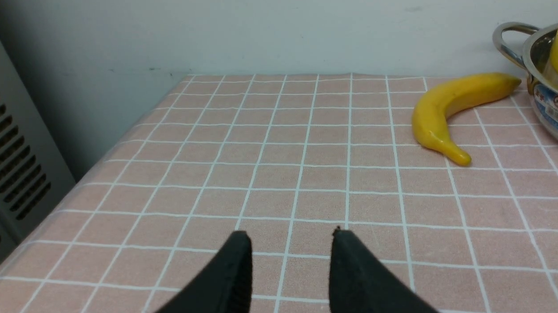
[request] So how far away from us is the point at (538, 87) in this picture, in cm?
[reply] 38.5 cm
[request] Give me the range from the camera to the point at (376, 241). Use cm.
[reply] 32.3 cm
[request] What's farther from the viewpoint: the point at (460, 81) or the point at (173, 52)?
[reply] the point at (173, 52)
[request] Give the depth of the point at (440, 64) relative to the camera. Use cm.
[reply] 55.0 cm
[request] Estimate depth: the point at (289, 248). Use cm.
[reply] 32.4 cm
